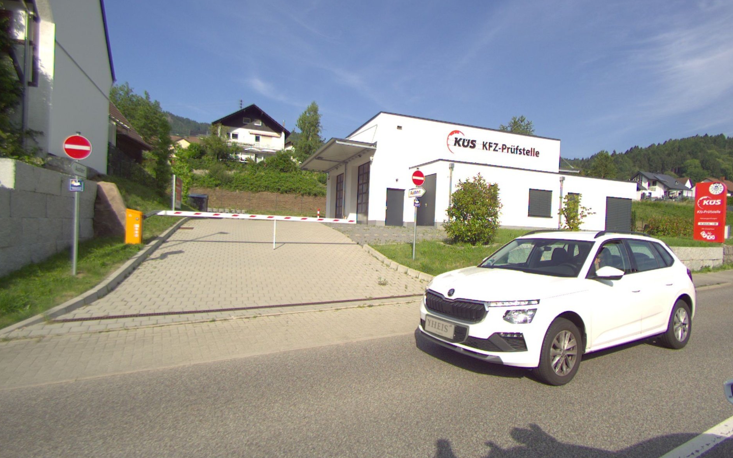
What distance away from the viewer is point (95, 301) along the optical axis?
20.3 feet

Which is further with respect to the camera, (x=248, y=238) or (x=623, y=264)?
(x=248, y=238)

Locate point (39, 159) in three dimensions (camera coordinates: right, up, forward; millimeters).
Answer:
(-8123, 1662, 9613)

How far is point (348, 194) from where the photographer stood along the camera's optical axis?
1067 inches

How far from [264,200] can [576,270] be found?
1822 inches

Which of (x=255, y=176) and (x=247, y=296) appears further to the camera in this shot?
(x=255, y=176)

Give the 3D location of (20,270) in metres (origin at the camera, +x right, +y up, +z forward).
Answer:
(-6.08, -0.71, 6.81)

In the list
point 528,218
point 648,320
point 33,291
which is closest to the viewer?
point 648,320

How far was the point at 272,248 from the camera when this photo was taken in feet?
36.9

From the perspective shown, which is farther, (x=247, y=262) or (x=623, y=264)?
(x=247, y=262)

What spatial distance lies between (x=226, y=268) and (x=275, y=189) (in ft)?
142

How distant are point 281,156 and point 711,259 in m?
47.5

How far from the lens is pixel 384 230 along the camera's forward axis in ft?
52.8

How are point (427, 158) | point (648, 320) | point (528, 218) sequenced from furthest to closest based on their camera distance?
point (427, 158)
point (528, 218)
point (648, 320)

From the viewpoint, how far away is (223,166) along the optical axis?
51291 millimetres

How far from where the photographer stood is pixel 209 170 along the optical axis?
4900cm

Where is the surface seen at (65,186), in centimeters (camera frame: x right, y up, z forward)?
(-735, 99, 944)

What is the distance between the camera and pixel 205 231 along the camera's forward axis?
13425mm

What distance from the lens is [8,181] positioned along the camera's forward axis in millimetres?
7055

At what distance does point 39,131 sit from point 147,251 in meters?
4.68

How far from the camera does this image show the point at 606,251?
17.0ft

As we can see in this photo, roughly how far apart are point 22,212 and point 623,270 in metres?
10.1

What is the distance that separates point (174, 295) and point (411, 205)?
53.0ft
